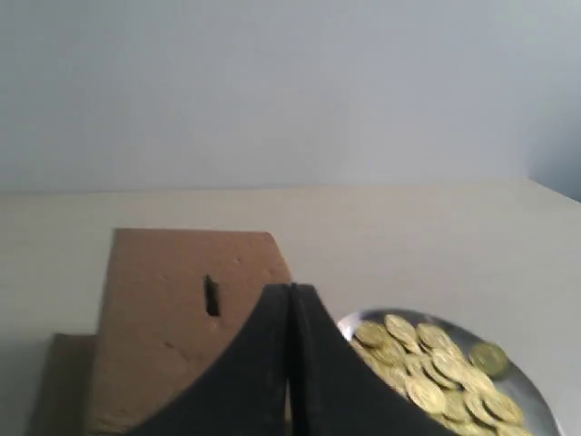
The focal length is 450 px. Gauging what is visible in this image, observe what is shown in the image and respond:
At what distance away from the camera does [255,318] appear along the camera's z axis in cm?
9.5

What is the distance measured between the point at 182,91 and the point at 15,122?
0.214 metres

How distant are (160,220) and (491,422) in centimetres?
44.9

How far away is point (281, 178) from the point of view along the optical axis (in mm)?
779

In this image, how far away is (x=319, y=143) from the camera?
2.552ft

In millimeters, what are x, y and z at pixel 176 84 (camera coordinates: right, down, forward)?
(-159, -162, 636)

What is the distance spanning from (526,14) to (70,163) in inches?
32.40

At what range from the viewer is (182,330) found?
0.902ft

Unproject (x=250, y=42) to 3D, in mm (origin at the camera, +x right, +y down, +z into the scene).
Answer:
(-56, -226, 652)

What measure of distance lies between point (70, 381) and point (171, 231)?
0.138m

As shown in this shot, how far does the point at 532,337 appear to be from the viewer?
513 millimetres

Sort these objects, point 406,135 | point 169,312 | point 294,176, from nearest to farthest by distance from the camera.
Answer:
point 169,312 < point 294,176 < point 406,135

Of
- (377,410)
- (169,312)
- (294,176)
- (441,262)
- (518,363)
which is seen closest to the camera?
(377,410)

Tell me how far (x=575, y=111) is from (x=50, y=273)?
3.545 ft

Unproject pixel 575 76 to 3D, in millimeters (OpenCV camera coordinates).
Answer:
(612, -259, 964)

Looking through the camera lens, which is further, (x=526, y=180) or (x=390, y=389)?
(x=526, y=180)

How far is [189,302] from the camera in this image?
0.300m

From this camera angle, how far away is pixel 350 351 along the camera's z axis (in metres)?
0.084

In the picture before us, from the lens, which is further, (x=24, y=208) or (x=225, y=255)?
(x=24, y=208)

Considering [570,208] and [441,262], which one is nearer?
[441,262]

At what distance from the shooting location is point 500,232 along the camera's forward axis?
0.774 m

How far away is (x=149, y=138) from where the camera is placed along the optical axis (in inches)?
25.79

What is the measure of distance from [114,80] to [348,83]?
0.364 metres
